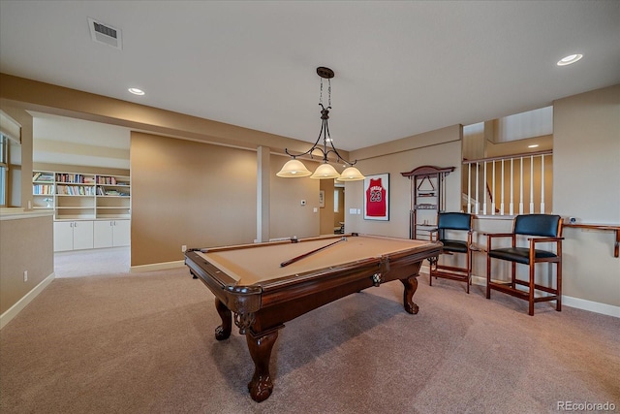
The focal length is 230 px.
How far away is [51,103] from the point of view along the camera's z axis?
2.57 m

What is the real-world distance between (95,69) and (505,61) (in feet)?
12.9

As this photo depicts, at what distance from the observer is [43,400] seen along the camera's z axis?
1396mm

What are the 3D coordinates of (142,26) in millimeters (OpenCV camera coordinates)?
(-1274, -1373, 1760)

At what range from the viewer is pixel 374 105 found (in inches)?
120

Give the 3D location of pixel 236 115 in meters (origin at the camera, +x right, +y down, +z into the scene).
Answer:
(-1.09, -1.35, 3.43)

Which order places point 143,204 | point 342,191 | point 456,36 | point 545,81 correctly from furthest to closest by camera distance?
point 342,191, point 143,204, point 545,81, point 456,36

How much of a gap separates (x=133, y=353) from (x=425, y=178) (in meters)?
4.54

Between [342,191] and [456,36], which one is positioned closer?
[456,36]

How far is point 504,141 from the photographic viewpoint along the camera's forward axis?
4.97 metres

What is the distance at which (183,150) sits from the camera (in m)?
4.45

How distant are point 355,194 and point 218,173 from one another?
10.1 feet

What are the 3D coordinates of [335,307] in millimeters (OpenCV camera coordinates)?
(300, 1178, 2699)

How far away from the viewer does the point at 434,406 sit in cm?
135

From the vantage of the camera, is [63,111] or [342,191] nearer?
[63,111]

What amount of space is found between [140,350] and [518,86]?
453 cm

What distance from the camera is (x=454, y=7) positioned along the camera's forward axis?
1.56m

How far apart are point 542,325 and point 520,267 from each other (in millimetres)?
1080

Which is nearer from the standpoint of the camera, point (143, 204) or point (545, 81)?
point (545, 81)

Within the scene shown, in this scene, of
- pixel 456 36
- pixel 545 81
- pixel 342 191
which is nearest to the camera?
pixel 456 36

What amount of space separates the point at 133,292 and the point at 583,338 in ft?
16.4

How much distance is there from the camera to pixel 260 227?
13.5ft

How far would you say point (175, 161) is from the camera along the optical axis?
173 inches
